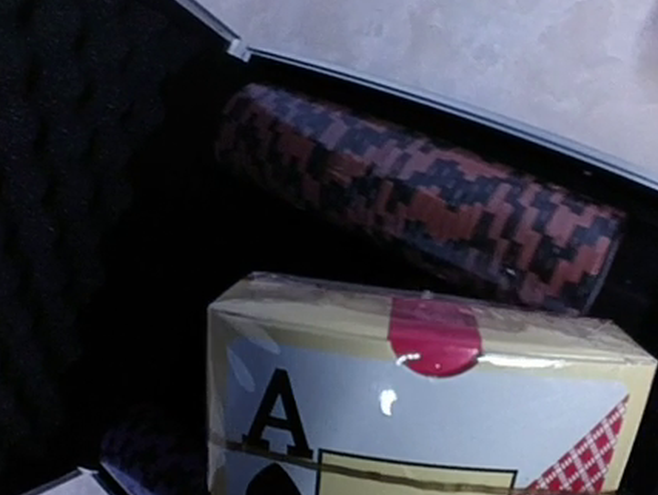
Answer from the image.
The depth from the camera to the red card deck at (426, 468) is 72 mm.
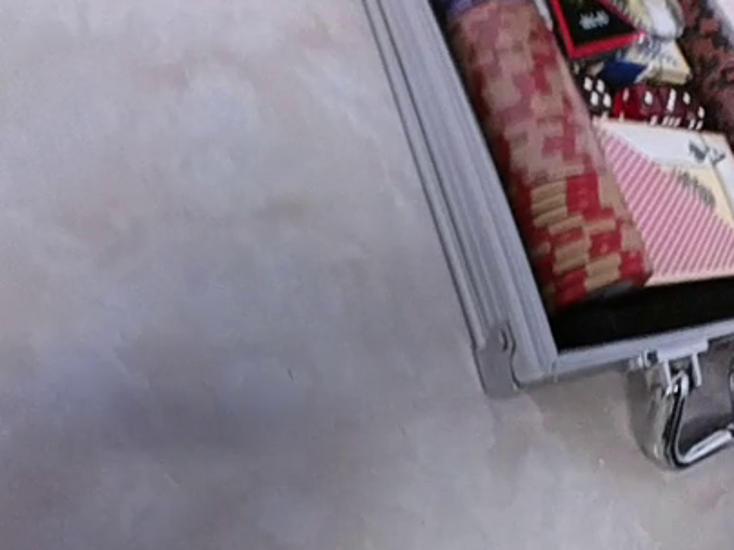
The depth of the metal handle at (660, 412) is 183 mm.
